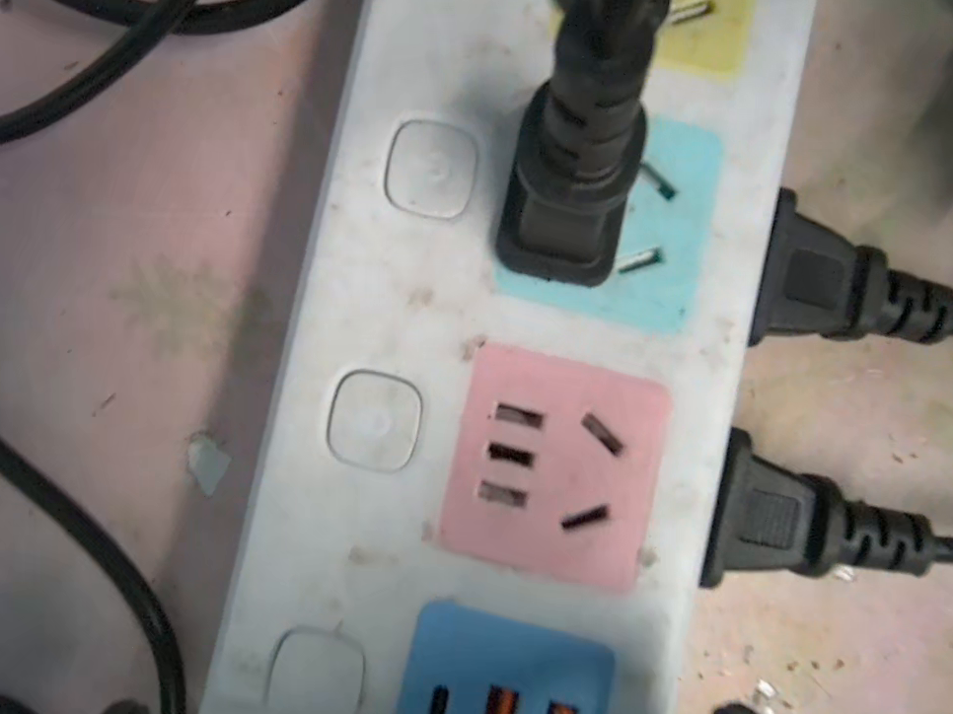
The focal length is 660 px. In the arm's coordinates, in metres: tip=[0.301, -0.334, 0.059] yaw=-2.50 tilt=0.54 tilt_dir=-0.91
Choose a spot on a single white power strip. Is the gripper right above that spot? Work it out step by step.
Single white power strip: pixel (308, 547)
Where the gripper would land: (434, 674)
Gap right in the image ≈ -0.020 m
Gap up in the image ≈ 0.019 m
Image right, in the arm's axes = (cos(yaw), sin(yaw)) = (cos(-2.50), sin(-2.50)) = (-0.801, -0.598)
Image up, in the arm's axes = (-sin(yaw), cos(yaw)) = (0.598, -0.801)
Move = gap right × image right + gap up × image up = -0.020 × (-0.801, -0.598) + 0.019 × (0.598, -0.801) = (0.027, -0.003) m
New position = tip + move = (0.301, -0.334) + (0.027, -0.003) = (0.328, -0.337) m
Distance to move = √(0.027² + (-0.003)²) = 0.027 m
Lined up (within 0.02 m)? 0.027 ≥ 0.02, so no
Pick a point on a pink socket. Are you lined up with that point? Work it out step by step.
Pink socket: pixel (554, 465)
Where the gripper would land: (434, 674)
Gap right in the image ≈ 0.021 m
Gap up in the image ≈ 0.031 m
Image right, in the arm's axes = (cos(yaw), sin(yaw)) = (cos(-2.50), sin(-2.50)) = (-0.801, -0.598)
Image up, in the arm's axes = (-sin(yaw), cos(yaw)) = (0.598, -0.801)
Move = gap right × image right + gap up × image up = 0.021 × (-0.801, -0.598) + 0.031 × (0.598, -0.801) = (0.002, -0.037) m
New position = tip + move = (0.301, -0.334) + (0.002, -0.037) = (0.303, -0.371) m
Distance to move = √(0.002² + (-0.037)²) = 0.037 m
Lined up (within 0.02 m)? 0.037 ≥ 0.02, so no
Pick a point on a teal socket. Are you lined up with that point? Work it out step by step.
Teal socket: pixel (677, 271)
Where the gripper would land: (434, 674)
Gap right in the image ≈ 0.041 m
Gap up in the image ≈ 0.060 m
Image right, in the arm's axes = (cos(yaw), sin(yaw)) = (cos(-2.50), sin(-2.50)) = (-0.801, -0.598)
Image up, in the arm's axes = (-sin(yaw), cos(yaw)) = (0.598, -0.801)
Move = gap right × image right + gap up × image up = 0.041 × (-0.801, -0.598) + 0.060 × (0.598, -0.801) = (0.003, -0.073) m
New position = tip + move = (0.301, -0.334) + (0.003, -0.073) = (0.304, -0.407) m
Distance to move = √(0.003² + (-0.073)²) = 0.073 m
Lined up (within 0.02 m)? 0.073 ≥ 0.02, so no
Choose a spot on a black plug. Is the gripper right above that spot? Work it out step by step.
Black plug: pixel (564, 199)
Where the gripper would land: (434, 674)
Gap right in the image ≈ 0.019 m
Gap up in the image ≈ 0.067 m
Image right, in the arm's axes = (cos(yaw), sin(yaw)) = (cos(-2.50), sin(-2.50)) = (-0.801, -0.598)
Image up, in the arm's axes = (-sin(yaw), cos(yaw)) = (0.598, -0.801)
Move = gap right × image right + gap up × image up = 0.019 × (-0.801, -0.598) + 0.067 × (0.598, -0.801) = (0.025, -0.065) m
New position = tip + move = (0.301, -0.334) + (0.025, -0.065) = (0.326, -0.399) m
Distance to move = √(0.025² + (-0.065)²) = 0.070 m
Lined up (within 0.02 m)? 0.070 ≥ 0.02, so no
